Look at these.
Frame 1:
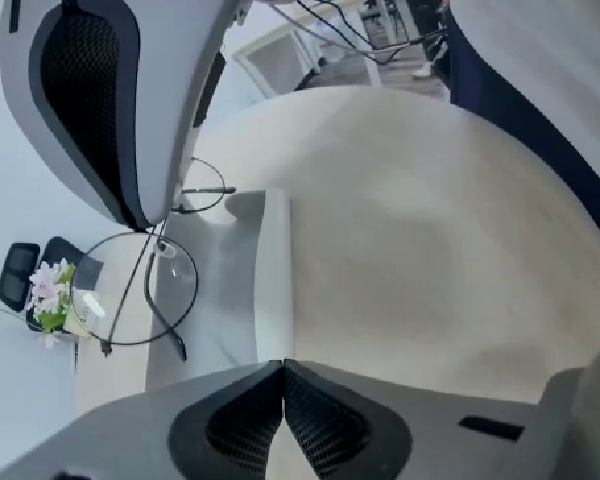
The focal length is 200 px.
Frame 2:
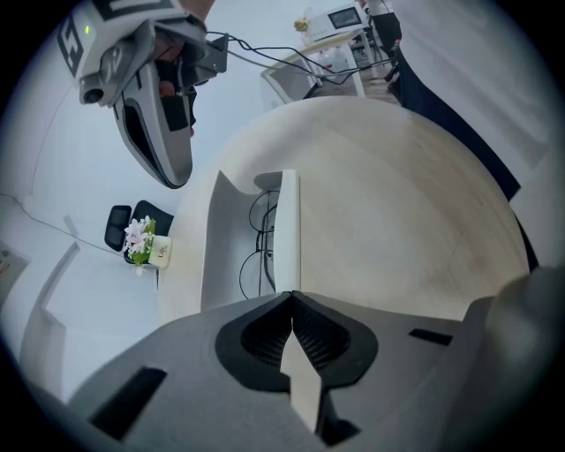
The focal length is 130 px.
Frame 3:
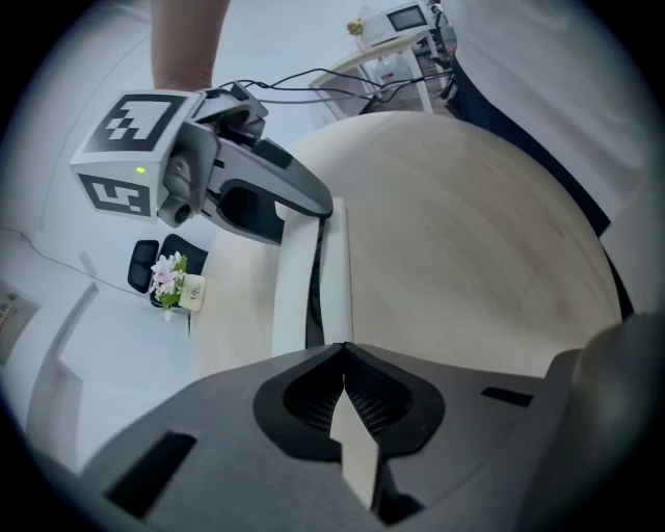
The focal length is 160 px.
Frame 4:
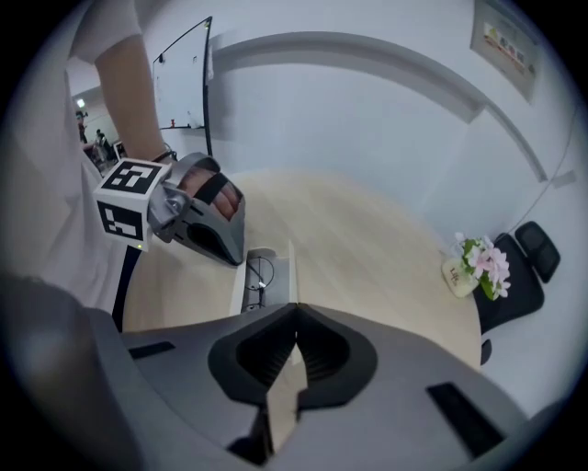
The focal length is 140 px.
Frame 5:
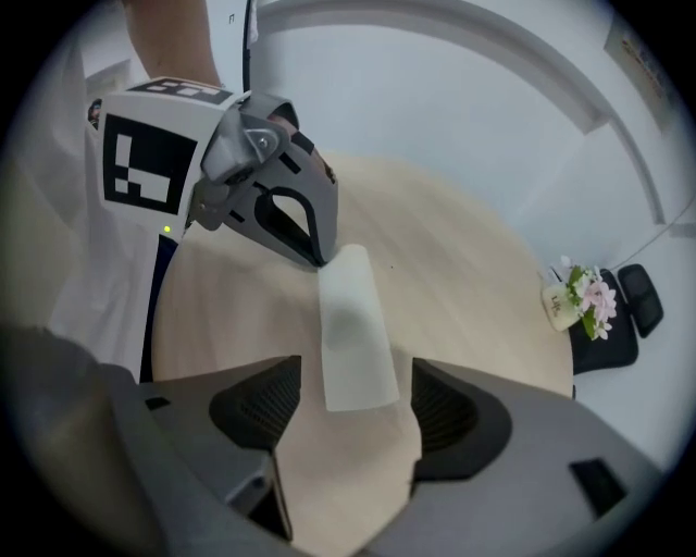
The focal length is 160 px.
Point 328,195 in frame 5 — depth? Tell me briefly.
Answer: Roughly 11.5 cm.
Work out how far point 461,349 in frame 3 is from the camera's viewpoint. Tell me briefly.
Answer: About 7.5 cm from the camera.
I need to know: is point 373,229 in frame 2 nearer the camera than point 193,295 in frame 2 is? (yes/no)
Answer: Yes
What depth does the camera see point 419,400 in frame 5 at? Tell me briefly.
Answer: The camera is 7.2 cm from point 419,400 in frame 5.
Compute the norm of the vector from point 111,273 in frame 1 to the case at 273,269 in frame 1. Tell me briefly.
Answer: Roughly 50.6 cm.
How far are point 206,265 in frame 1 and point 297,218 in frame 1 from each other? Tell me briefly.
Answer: Around 10.4 cm, point to point.
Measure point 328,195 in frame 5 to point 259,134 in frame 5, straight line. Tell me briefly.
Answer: Roughly 6.2 cm in a straight line.
